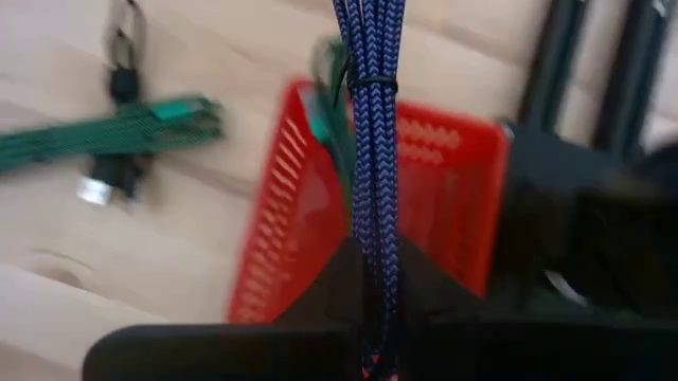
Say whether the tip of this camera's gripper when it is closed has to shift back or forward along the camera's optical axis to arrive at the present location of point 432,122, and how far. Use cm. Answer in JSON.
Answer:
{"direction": "forward", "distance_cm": 6.6}

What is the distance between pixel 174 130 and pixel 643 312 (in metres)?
0.23

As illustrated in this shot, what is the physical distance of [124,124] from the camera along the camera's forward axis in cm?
19.9

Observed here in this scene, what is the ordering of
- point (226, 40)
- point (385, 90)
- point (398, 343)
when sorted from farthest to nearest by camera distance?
point (226, 40) → point (385, 90) → point (398, 343)

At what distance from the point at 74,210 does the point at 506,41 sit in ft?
1.00

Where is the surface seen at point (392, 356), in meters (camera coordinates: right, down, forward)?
(0.013, 0.039, 0.082)

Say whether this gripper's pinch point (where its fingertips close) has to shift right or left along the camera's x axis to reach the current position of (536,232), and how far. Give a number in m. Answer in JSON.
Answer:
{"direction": "right", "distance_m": 0.084}

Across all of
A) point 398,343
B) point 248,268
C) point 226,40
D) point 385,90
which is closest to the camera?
point 398,343

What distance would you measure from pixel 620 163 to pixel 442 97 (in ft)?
0.40

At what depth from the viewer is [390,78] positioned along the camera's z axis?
3.94 inches

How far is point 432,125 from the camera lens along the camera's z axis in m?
0.18

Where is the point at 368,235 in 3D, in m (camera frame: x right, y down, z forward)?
(0.009, 0.011, 0.093)

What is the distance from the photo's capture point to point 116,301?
0.683 ft

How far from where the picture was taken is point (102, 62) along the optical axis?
221 millimetres

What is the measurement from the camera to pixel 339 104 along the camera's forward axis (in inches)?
6.23

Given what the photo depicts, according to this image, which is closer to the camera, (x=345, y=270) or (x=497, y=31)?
(x=345, y=270)

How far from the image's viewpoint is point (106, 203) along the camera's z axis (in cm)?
21.3

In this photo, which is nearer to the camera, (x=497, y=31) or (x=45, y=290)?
(x=45, y=290)

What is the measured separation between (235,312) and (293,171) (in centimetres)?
8.0

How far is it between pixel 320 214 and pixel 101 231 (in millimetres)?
136

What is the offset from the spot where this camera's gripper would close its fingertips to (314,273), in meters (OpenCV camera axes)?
(-0.024, 0.031, 0.104)

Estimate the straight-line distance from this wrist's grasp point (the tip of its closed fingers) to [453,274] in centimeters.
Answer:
9.7

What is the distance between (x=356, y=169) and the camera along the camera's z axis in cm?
9.8

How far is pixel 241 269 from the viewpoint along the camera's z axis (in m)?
0.16

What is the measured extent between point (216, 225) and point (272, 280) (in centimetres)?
5.1

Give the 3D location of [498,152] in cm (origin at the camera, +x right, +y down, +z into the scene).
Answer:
(8.1, -2.0, 17.1)

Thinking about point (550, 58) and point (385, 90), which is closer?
point (385, 90)
